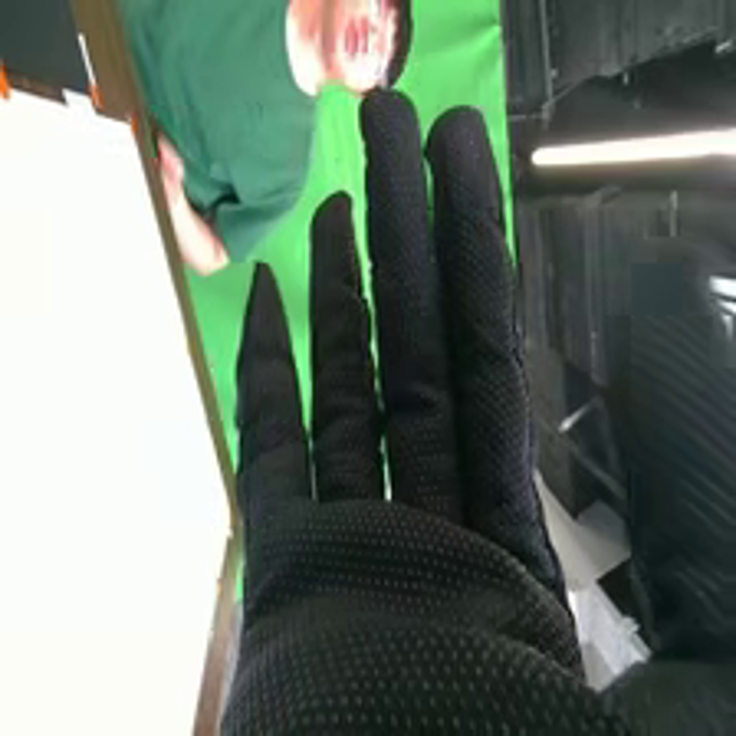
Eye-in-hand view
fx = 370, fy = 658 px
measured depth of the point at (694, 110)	177 cm
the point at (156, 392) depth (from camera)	36 cm
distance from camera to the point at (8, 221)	21 cm
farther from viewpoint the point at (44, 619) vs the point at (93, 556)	The point at (93, 556)
